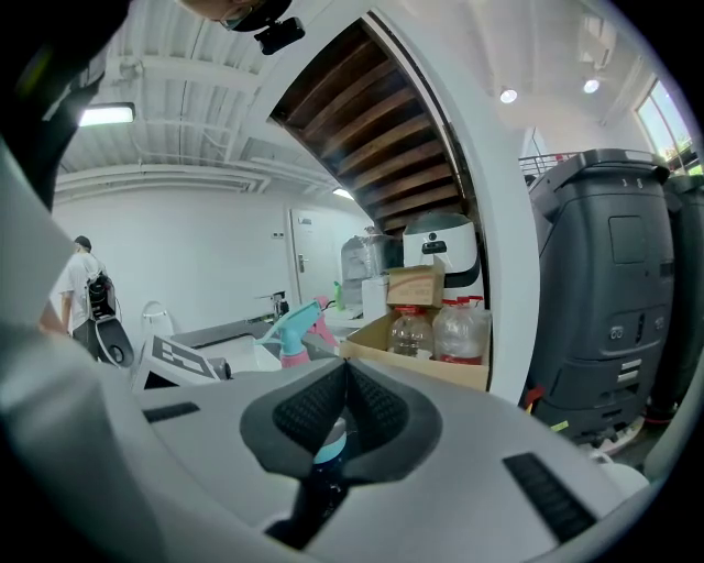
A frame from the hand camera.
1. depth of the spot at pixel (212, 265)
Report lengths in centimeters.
Close to 194.2cm.
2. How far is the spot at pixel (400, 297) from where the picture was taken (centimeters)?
Around 96.7cm.
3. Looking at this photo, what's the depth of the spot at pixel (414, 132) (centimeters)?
I'd say 114.0cm.
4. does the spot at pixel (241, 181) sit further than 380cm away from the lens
No
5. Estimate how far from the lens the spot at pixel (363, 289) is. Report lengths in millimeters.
I'd say 1112mm.
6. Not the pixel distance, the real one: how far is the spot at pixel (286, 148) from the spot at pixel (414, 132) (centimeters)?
approx 175.4cm
